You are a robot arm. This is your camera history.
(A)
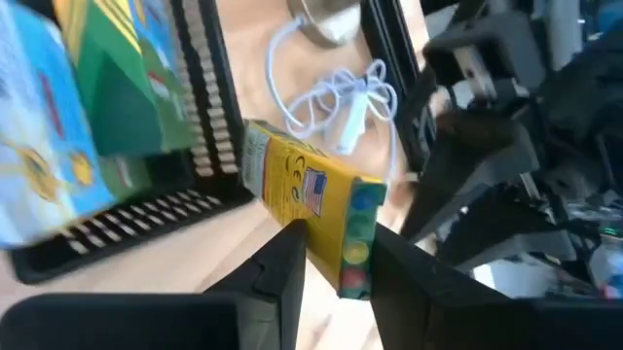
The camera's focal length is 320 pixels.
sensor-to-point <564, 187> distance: 6.8 inches
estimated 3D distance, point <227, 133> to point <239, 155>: 0.6 inches
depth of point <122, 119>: 5.0 inches
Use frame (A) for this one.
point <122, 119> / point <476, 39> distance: 6.3 inches
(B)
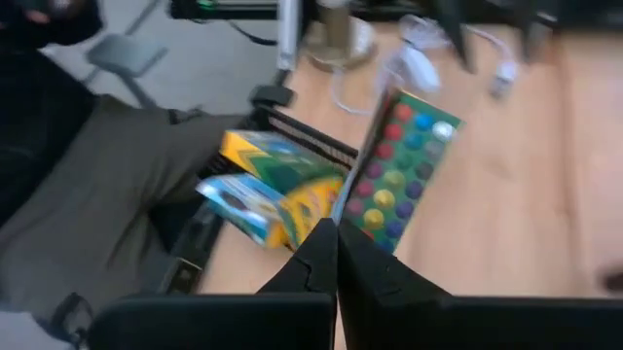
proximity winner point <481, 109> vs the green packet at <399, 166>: the green packet at <399, 166>
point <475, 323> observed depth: 1.4 inches
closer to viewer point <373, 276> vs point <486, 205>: point <373, 276>
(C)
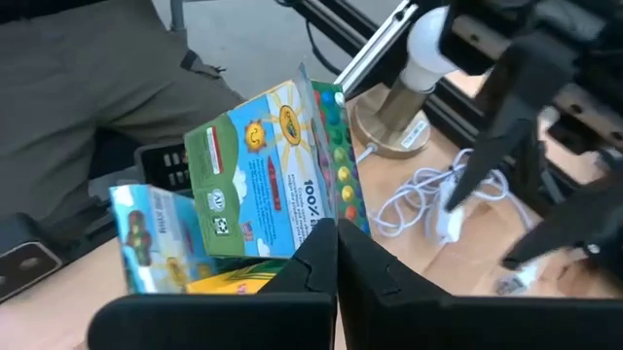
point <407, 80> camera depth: 12.5 inches
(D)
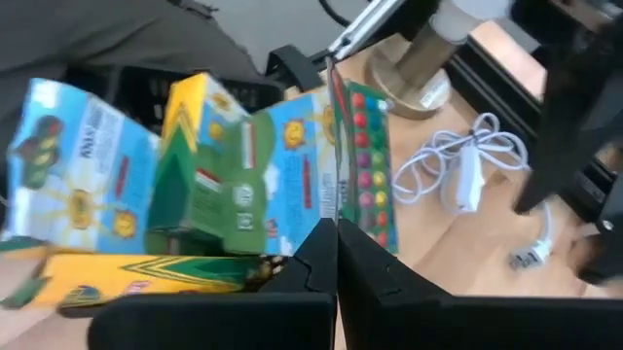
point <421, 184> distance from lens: 11.2 inches
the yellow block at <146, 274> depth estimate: 5.6 inches
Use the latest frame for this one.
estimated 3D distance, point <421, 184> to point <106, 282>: 9.6 inches
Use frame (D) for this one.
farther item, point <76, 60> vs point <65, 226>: point <76, 60>
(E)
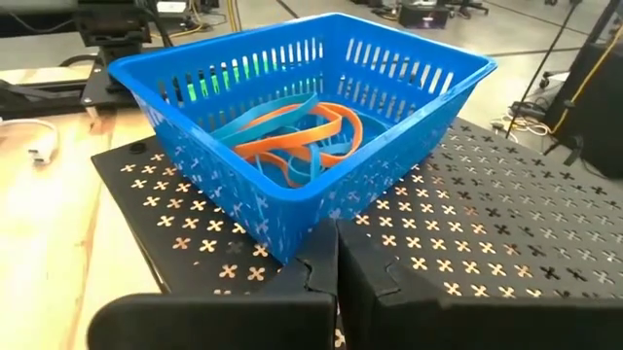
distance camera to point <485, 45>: 128.2 inches
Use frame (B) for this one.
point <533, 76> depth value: 14.5 inches
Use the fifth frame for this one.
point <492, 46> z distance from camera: 127.6 inches
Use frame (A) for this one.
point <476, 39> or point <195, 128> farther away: point <195, 128>
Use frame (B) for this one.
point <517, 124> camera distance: 13.5 inches
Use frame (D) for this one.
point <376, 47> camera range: 14.2 inches
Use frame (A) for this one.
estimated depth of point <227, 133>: 7.5 inches
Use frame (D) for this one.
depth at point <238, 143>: 6.7 inches
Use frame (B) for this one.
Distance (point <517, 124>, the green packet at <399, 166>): 11.9 inches
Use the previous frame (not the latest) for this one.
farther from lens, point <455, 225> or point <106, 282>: point <455, 225>
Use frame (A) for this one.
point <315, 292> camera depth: 12.0 inches
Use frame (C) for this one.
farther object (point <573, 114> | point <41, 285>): point <41, 285>
